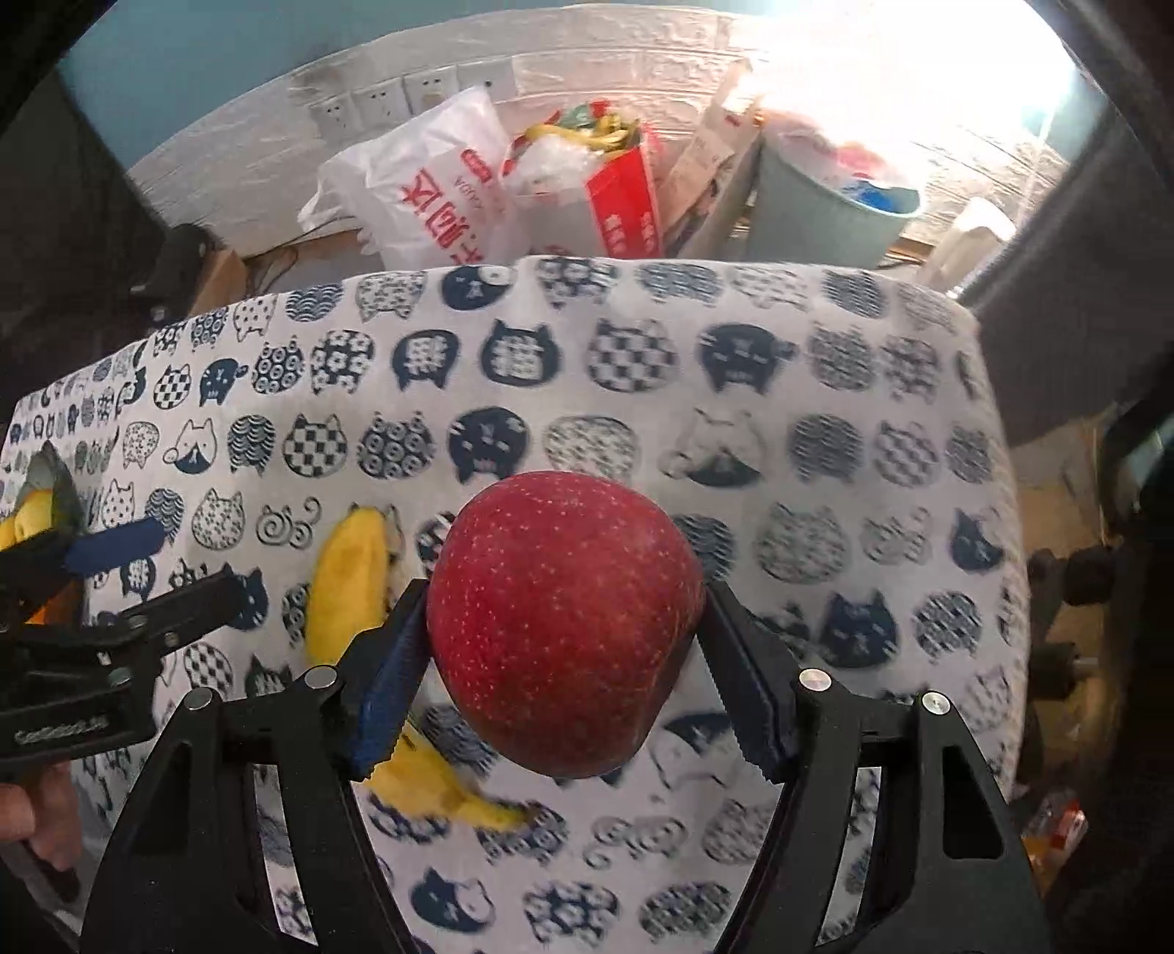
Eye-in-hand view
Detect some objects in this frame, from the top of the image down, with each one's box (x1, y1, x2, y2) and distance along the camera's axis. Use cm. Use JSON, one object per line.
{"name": "cardboard box", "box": [657, 60, 761, 258], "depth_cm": 52.2}
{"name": "white plastic bag", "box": [299, 87, 529, 269], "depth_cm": 51.4}
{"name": "red paper bag", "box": [515, 125, 663, 258], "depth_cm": 48.6}
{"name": "white plastic bag", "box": [506, 135, 605, 195], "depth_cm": 42.5}
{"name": "light blue trash bin", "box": [743, 142, 921, 268], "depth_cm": 45.8}
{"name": "yellow banana", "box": [305, 508, 528, 830], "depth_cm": 17.3}

